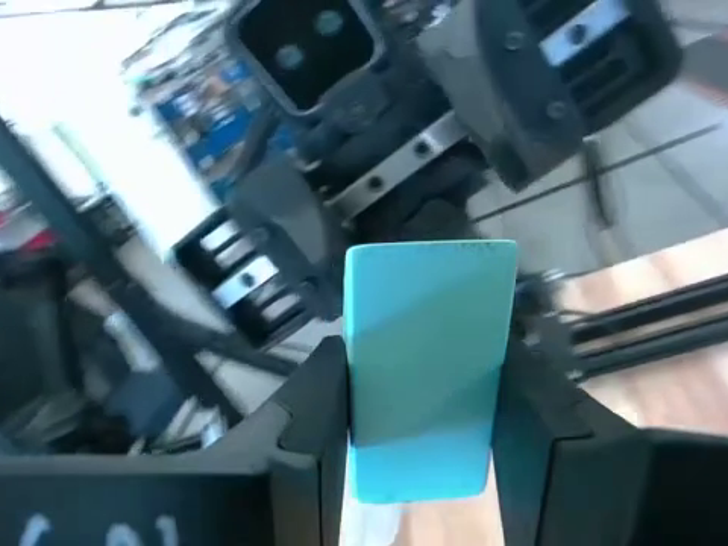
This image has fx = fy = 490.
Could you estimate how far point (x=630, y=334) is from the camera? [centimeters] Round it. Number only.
54
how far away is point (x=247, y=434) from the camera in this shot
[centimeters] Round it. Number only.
6
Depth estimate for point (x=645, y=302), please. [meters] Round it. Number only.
0.55
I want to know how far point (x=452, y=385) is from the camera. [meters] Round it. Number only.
0.09
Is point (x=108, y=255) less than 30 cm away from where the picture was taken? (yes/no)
no
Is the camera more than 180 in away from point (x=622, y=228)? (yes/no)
no
